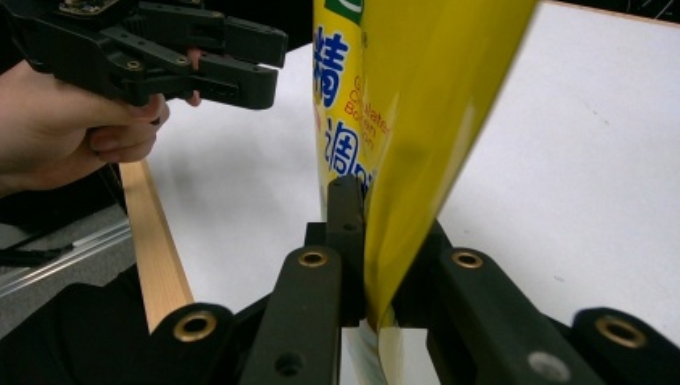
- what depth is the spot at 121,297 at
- 28.9 cm
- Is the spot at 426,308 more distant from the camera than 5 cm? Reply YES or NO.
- YES
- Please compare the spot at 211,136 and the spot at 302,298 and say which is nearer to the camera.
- the spot at 302,298
